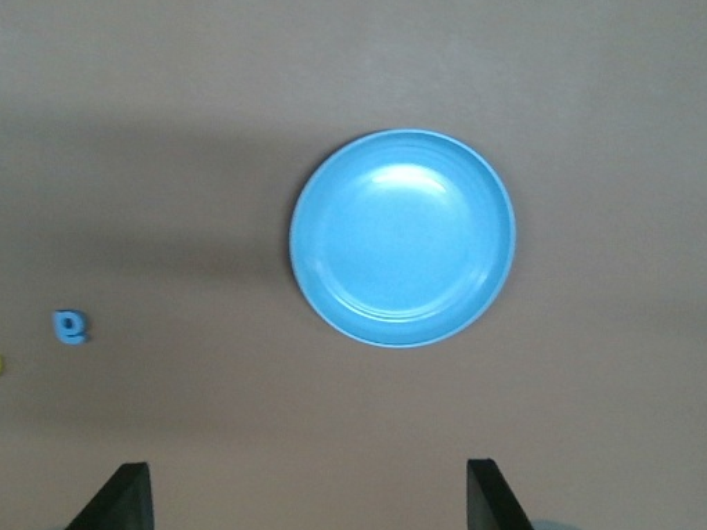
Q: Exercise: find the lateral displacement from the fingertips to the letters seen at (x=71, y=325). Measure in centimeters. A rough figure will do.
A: Best guess: 25 cm left.
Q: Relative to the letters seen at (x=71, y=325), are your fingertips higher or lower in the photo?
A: In the photo, the fingertips appear lower than the letters seen at (x=71, y=325).
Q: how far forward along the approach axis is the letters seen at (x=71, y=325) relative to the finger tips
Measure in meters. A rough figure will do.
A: Something like 0.34 m.
